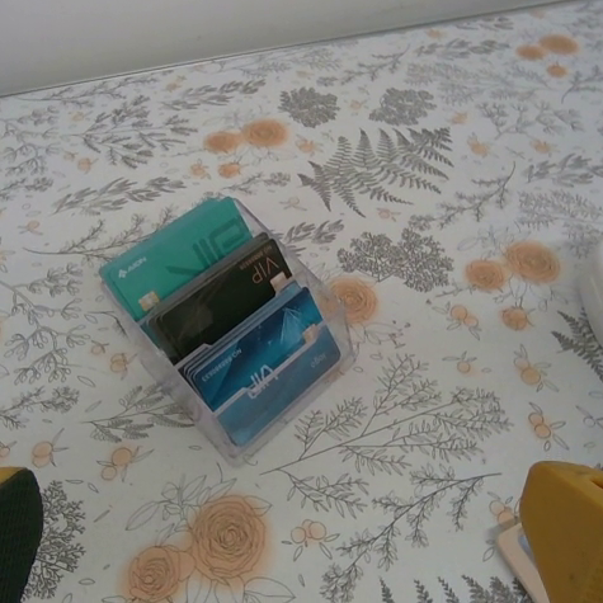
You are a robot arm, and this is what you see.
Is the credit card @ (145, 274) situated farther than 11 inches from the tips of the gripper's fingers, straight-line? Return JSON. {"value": false}
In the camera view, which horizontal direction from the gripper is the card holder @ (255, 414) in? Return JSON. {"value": "left"}
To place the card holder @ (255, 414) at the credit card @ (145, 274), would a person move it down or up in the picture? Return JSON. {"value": "up"}
